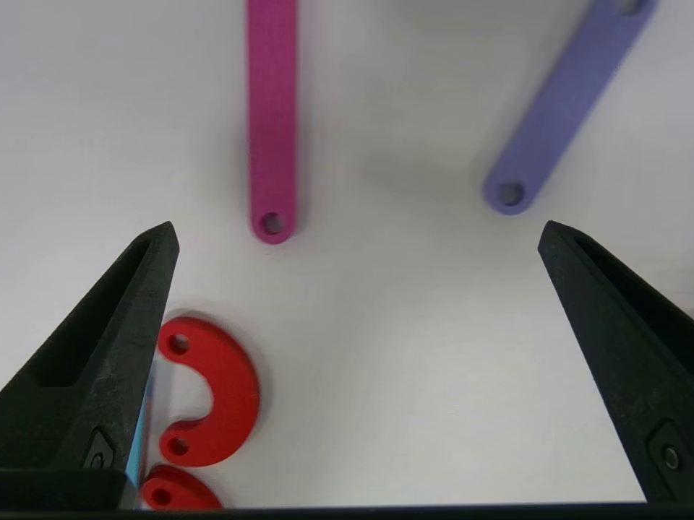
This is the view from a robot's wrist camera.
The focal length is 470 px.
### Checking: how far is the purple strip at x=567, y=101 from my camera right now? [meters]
The depth is 0.166 meters.

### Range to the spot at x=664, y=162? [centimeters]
The camera is 17.5 centimeters from the spot at x=664, y=162.

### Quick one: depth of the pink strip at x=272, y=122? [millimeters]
It's 174 millimeters away.

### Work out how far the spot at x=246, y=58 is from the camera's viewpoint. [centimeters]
Approximately 17.6 centimeters.

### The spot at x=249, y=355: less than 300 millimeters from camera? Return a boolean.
True

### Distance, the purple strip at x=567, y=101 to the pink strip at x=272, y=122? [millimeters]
~106 millimeters

